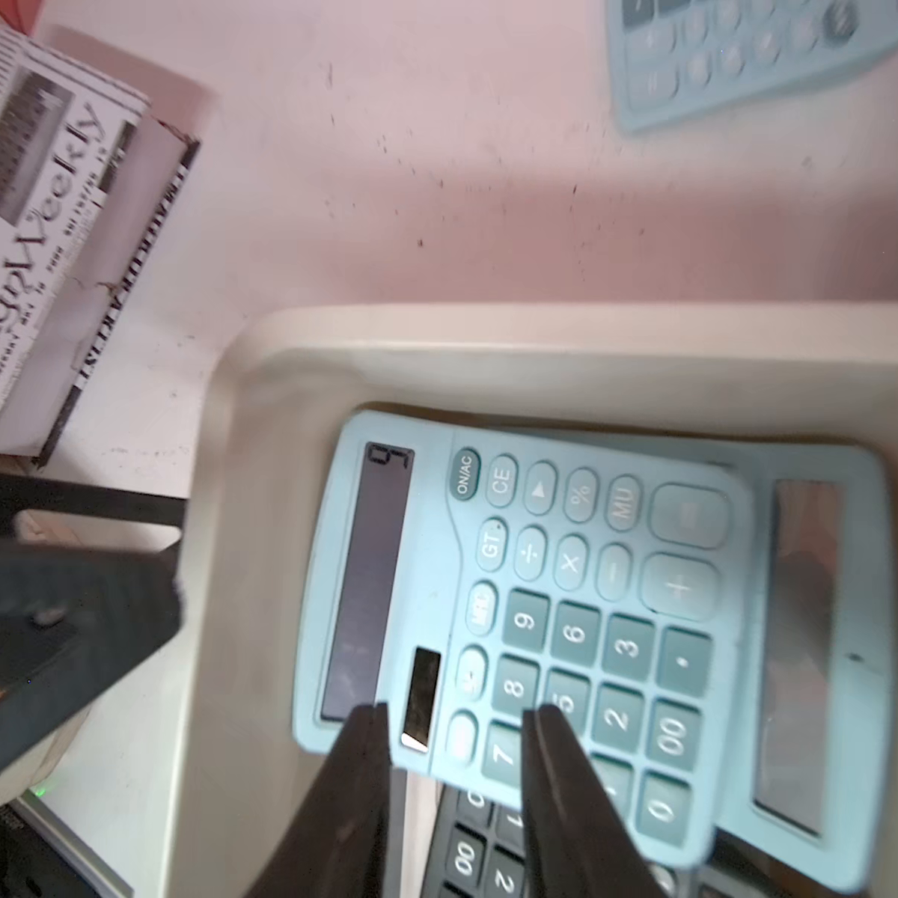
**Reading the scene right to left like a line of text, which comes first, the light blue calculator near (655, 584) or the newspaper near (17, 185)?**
the light blue calculator

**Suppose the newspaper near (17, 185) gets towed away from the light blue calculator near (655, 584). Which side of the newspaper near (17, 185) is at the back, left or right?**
right

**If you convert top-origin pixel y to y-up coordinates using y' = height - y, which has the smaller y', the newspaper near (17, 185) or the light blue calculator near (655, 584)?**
the light blue calculator

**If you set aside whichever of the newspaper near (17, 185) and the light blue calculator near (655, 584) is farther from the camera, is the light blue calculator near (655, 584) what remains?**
yes

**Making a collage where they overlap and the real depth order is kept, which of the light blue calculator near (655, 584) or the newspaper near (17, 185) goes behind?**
the newspaper

